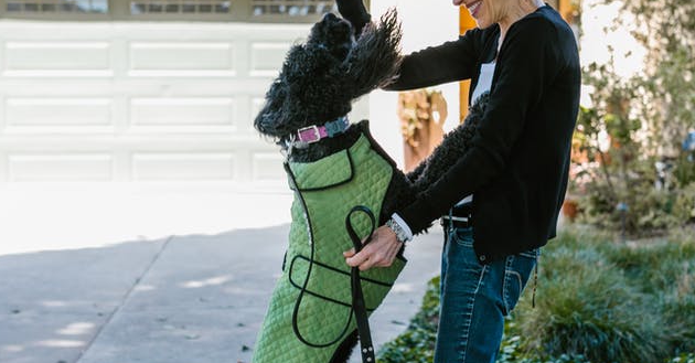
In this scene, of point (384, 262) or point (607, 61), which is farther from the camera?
point (607, 61)

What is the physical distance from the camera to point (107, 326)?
6873 millimetres

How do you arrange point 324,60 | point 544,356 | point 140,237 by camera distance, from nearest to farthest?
1. point 324,60
2. point 544,356
3. point 140,237

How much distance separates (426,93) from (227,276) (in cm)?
388

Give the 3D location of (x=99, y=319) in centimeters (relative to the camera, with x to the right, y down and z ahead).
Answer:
(-143, 80, 707)

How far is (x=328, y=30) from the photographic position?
3.00m

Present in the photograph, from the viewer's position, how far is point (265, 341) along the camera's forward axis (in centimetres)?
311

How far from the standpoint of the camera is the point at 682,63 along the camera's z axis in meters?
10.3

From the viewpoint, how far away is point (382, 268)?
10.3 ft

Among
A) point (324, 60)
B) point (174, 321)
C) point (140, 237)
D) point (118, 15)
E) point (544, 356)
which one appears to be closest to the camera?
point (324, 60)

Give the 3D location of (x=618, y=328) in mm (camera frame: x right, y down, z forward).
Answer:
(1383, 750, 6044)

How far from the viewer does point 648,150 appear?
10.2 metres

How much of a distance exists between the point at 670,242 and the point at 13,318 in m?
4.49

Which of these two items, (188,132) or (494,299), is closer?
(494,299)

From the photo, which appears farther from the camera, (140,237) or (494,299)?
(140,237)

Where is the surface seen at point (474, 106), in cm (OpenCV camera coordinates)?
(34, -20, 315)

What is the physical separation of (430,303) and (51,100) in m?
6.43

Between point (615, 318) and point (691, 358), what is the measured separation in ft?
1.69

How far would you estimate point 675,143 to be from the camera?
10.8 meters

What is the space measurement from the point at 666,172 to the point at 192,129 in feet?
16.2

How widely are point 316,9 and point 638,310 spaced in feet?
22.3

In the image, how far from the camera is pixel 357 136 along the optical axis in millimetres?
3081

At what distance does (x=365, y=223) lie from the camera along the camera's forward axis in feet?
9.96
